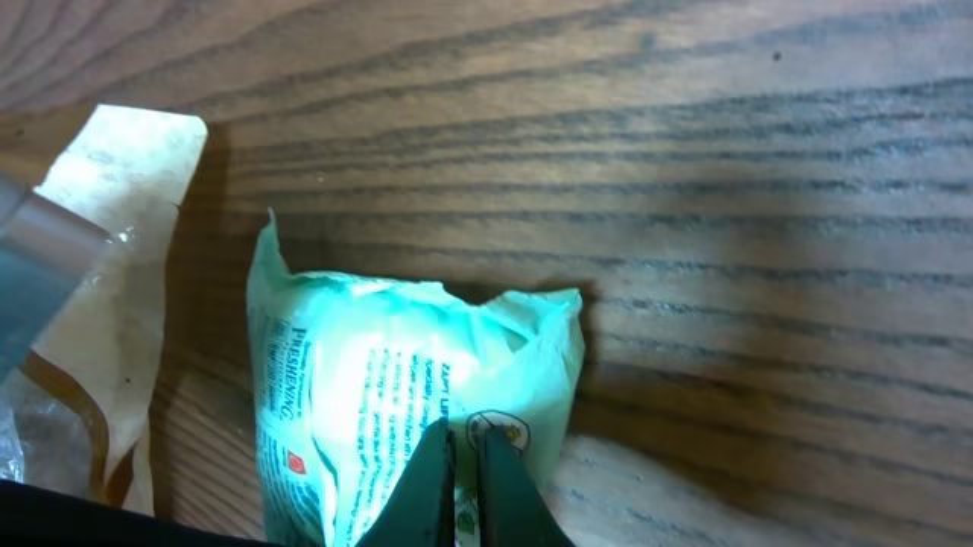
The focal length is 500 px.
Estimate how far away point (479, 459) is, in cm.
8.5
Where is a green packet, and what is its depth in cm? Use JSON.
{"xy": [380, 356], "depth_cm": 10.0}
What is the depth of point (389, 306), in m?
0.104
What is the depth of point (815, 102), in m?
0.086
